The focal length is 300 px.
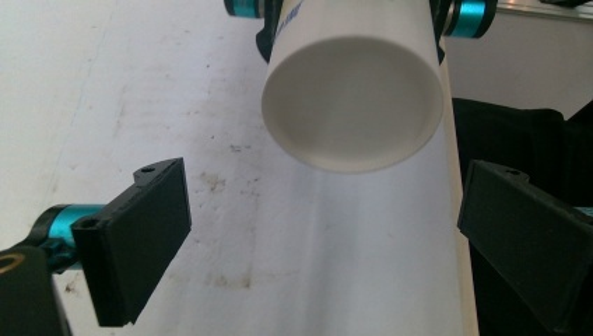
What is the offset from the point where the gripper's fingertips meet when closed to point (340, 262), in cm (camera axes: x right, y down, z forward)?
(2.0, 5.7, 9.2)

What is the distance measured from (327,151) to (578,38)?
1.401 metres

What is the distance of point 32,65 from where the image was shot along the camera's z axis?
0.865 feet

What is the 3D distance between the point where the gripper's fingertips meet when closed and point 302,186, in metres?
0.111

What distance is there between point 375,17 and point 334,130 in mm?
38

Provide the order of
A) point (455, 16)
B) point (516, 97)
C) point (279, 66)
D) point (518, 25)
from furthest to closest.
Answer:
point (518, 25), point (516, 97), point (455, 16), point (279, 66)

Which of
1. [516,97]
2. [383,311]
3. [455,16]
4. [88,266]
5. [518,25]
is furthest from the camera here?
[518,25]

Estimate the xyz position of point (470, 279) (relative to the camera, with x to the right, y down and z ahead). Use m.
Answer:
(0.116, 0.074, 0.201)

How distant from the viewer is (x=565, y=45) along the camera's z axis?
1.028 metres

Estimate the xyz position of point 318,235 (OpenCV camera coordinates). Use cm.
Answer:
(1.5, 4.7, 21.2)

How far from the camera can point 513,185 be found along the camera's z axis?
7.9 centimetres

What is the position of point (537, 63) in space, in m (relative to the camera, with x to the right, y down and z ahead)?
(0.802, -0.347, 1.002)

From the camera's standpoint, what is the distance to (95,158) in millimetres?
233

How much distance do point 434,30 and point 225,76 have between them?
182 millimetres

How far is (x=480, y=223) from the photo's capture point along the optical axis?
3.59 inches

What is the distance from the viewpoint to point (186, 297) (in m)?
0.198

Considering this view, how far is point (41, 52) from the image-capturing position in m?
0.268

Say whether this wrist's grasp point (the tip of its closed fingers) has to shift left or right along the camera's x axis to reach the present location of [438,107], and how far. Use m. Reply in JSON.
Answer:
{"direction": "right", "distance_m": 0.037}

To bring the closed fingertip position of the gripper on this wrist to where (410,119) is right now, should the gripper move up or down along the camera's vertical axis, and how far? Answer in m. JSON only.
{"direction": "up", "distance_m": 0.024}

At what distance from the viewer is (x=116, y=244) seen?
0.212ft

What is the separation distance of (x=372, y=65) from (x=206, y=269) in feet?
0.564

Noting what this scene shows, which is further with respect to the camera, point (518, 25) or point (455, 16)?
point (518, 25)

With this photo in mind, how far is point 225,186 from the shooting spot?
0.737 feet

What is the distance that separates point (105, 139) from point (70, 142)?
27mm

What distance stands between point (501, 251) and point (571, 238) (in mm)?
21

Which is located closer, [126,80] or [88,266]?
[88,266]

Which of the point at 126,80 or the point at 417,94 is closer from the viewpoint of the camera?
the point at 417,94
